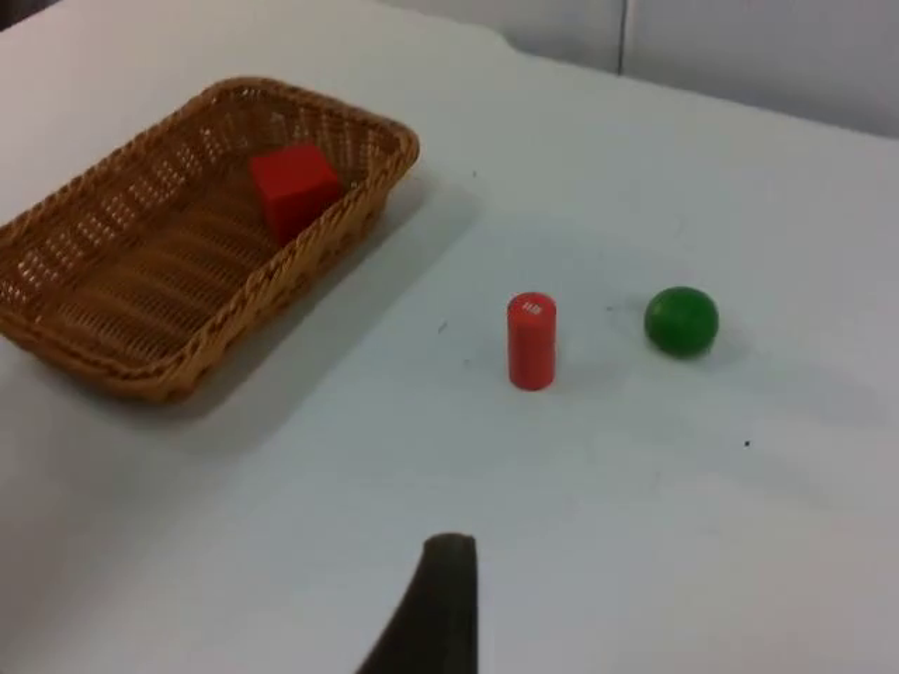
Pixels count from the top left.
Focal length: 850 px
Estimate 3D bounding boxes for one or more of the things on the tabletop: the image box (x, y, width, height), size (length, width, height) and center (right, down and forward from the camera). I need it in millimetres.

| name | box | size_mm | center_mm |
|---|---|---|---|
| red cylinder | [507, 292, 49, 98] | [28, 23, 60] | [49, 7, 516] |
| green ball | [645, 286, 74, 72] | [42, 30, 38] | [144, -4, 535] |

